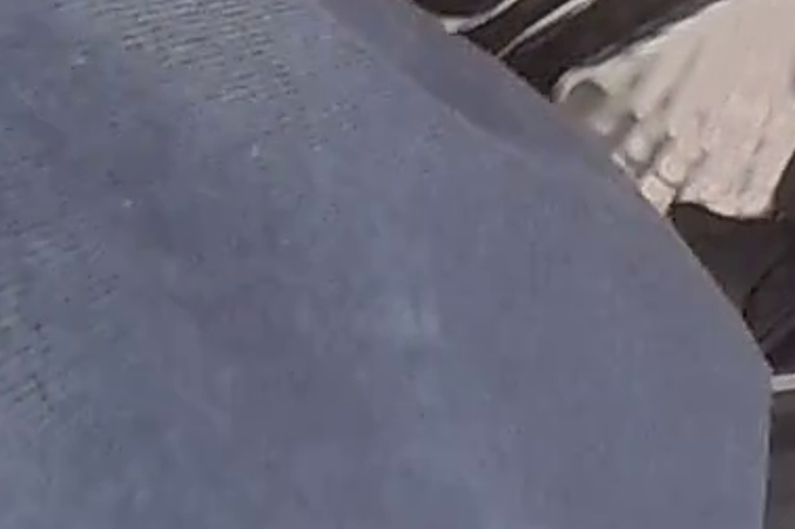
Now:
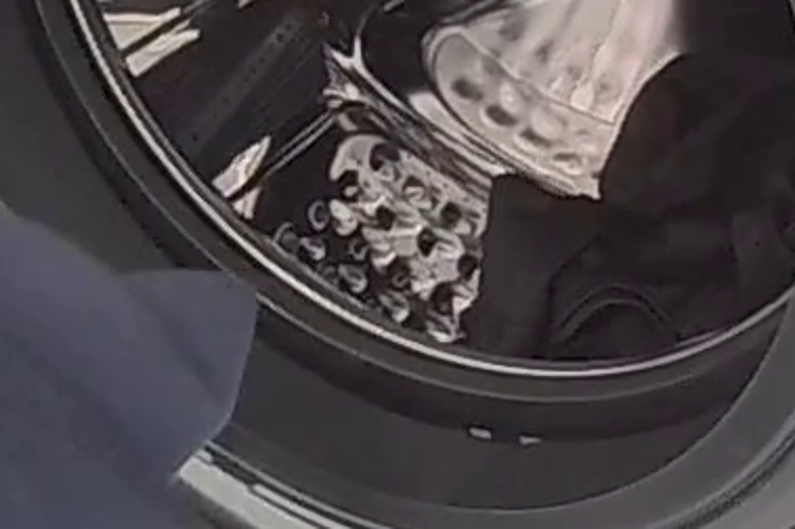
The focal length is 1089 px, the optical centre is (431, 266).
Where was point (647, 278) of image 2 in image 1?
out of view
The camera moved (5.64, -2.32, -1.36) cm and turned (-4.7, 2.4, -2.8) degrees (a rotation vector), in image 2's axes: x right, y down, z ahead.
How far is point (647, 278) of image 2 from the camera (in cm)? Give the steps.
In image 1: out of view, so can't triangulate
Depth: about 39.1 cm
